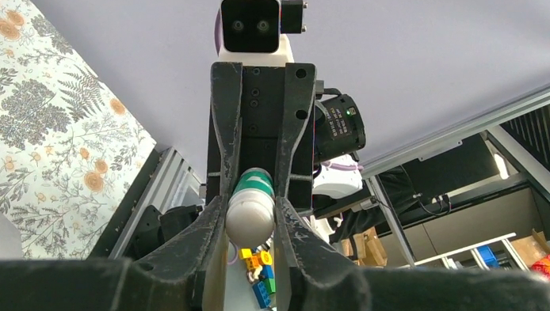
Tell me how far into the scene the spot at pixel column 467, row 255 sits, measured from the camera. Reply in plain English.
About 156.4 inches from the camera.
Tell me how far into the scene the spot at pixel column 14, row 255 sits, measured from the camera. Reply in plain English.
About 16.7 inches from the camera.
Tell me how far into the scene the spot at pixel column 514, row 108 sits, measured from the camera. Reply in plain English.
About 30.5 inches from the camera.
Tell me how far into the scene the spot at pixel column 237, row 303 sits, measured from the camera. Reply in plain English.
About 32.5 inches from the camera.
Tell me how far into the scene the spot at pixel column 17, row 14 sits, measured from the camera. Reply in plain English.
About 23.7 inches from the camera.
